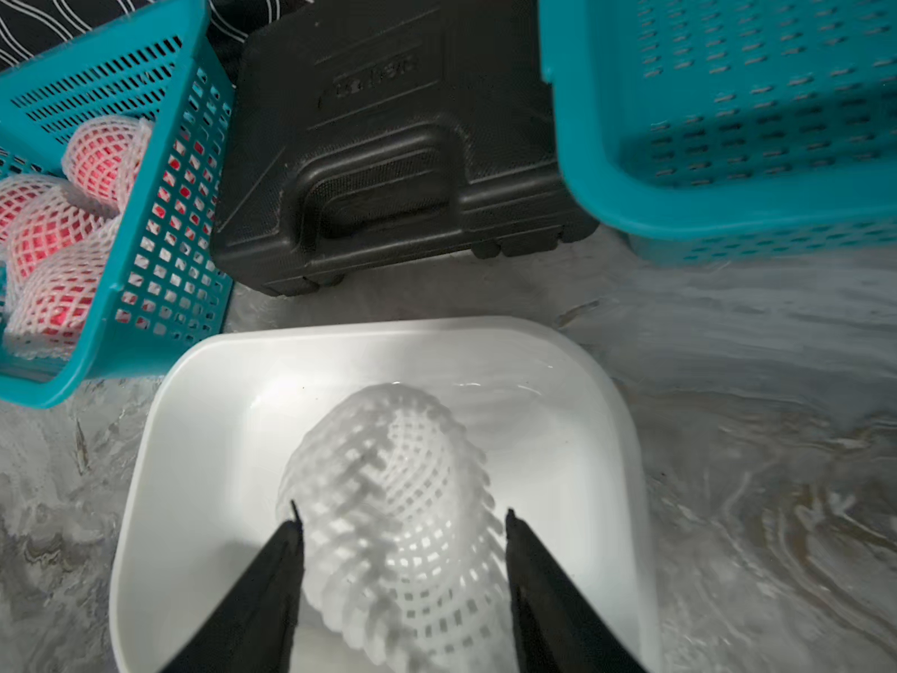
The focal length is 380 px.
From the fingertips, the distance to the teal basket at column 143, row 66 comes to 38.7 cm.
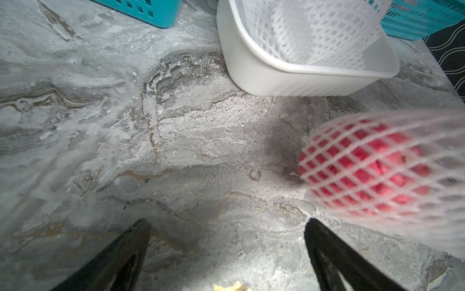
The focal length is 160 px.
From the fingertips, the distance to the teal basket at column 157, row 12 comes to 20.7 cm.
